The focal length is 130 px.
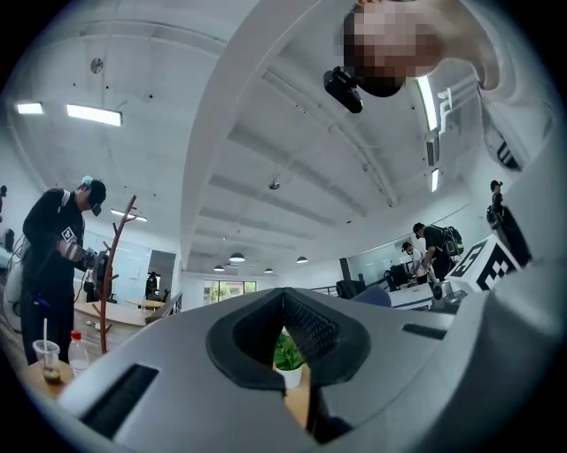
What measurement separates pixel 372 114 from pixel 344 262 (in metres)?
6.258

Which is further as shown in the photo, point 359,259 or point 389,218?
point 359,259

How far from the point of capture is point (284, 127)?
207.9cm

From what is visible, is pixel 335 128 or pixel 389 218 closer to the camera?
pixel 335 128

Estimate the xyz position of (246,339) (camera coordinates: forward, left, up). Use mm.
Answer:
(62, 21, -66)

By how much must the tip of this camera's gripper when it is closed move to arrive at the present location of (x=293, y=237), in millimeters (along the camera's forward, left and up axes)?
(6116, -468, -541)

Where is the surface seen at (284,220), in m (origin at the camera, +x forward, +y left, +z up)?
(4.972, -0.049, 0.156)

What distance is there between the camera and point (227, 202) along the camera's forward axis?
371.3 cm

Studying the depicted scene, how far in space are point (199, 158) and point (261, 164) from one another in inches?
78.06

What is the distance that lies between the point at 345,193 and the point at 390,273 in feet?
8.541

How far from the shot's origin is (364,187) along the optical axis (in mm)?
3660

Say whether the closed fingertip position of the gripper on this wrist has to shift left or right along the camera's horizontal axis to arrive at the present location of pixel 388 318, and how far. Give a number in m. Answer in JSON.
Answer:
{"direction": "right", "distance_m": 0.047}

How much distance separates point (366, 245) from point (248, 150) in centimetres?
614.4

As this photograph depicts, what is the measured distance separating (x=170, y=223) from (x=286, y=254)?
220.51 inches

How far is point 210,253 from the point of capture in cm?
614.8

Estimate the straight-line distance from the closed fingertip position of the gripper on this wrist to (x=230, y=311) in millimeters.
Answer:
58

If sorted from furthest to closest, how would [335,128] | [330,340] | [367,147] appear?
[367,147], [335,128], [330,340]

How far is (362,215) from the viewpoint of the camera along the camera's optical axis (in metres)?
5.026

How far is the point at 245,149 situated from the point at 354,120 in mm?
2095

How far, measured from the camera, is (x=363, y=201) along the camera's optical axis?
437.2 centimetres

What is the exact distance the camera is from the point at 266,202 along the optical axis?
3.904m

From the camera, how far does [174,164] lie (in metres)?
2.392

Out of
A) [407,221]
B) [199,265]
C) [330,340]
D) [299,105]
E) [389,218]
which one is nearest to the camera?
[330,340]

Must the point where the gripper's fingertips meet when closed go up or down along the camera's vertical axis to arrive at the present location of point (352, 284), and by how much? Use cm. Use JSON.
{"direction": "down", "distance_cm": 53.8}

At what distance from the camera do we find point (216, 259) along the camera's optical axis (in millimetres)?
6212

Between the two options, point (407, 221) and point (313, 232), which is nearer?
point (407, 221)

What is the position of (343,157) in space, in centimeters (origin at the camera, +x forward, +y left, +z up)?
(267.0, -133.8, 152.6)
